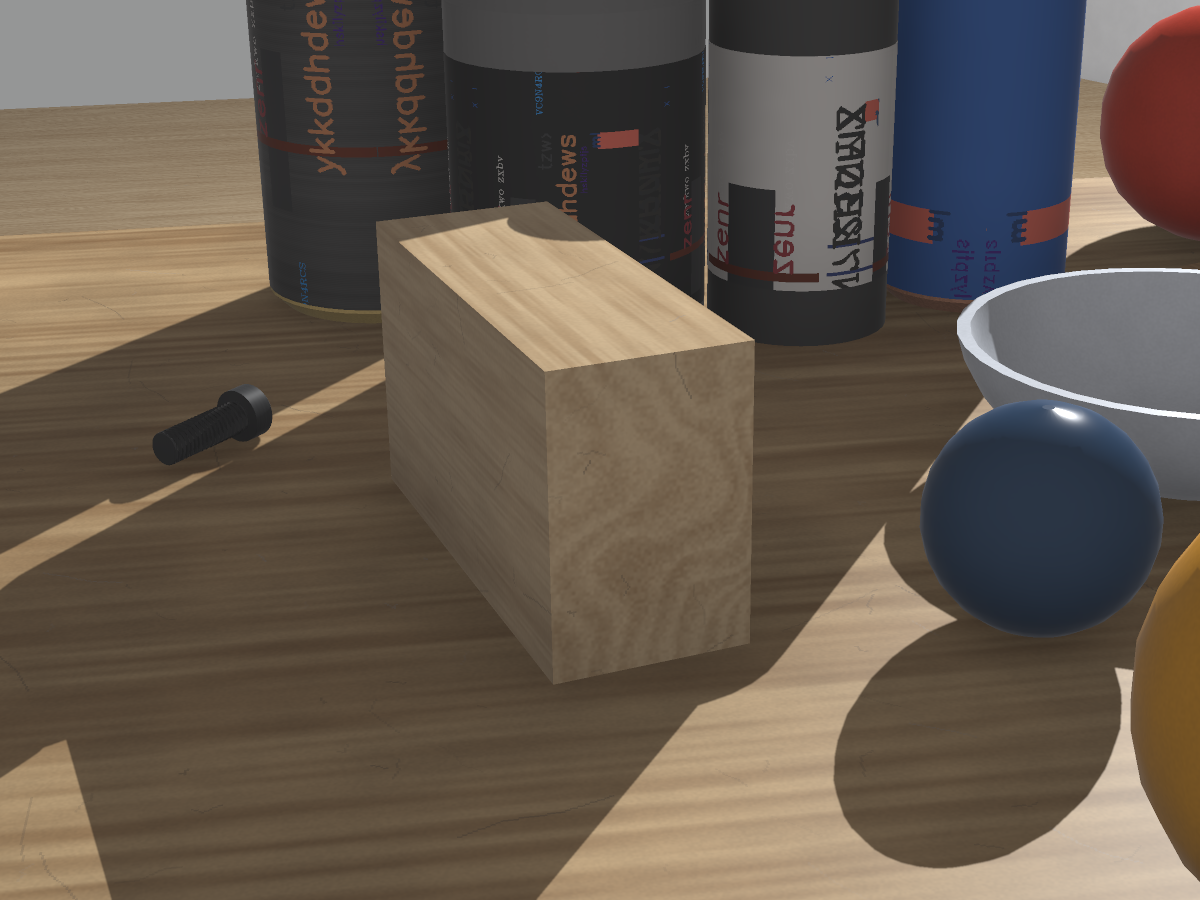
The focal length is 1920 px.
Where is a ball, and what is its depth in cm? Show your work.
Position in the image: (1041, 518)
Edge pixels: (920, 519), (1162, 519)
Apparent size = 1162 - 920 = 242 px
True size ≈ 4.2 cm
Depth = focal length · true size / apparent size = 1920 · 4.2 / 242 = 33.3 cm
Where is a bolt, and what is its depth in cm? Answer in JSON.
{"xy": [216, 425], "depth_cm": 43.2}
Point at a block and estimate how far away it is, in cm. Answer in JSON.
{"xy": [570, 435], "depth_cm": 32.0}
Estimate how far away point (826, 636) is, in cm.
35.1
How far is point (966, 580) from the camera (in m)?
0.336
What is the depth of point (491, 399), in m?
0.344
